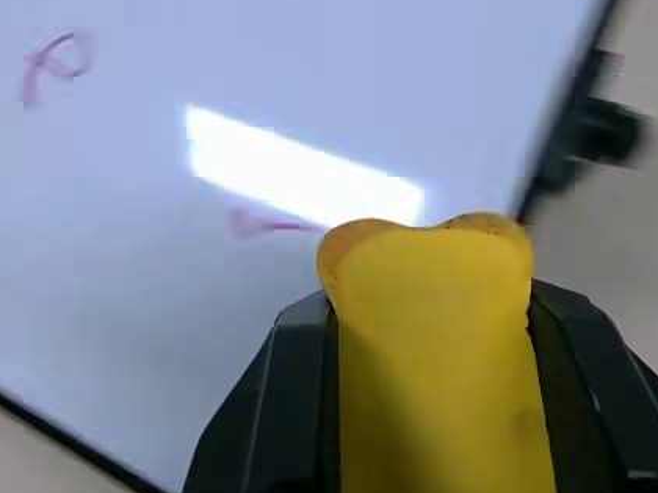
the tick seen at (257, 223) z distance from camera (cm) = 16
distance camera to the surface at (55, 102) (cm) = 18
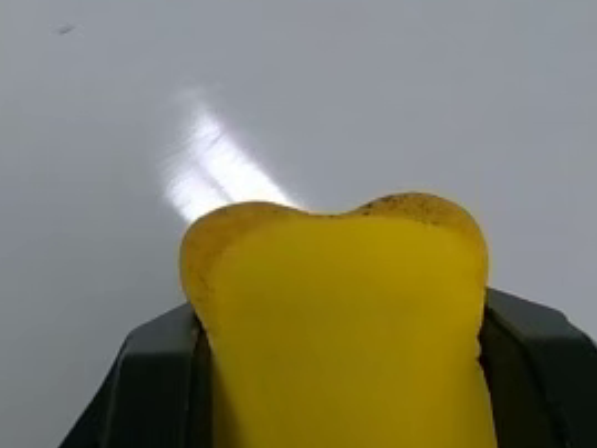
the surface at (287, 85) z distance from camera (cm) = 16
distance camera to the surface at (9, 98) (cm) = 16
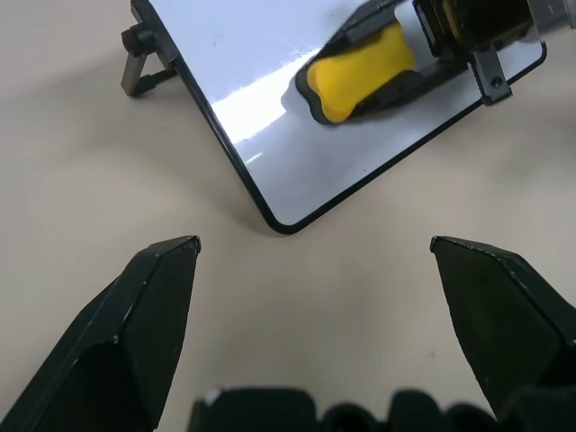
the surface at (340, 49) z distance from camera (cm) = 18
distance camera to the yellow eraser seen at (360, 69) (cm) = 19
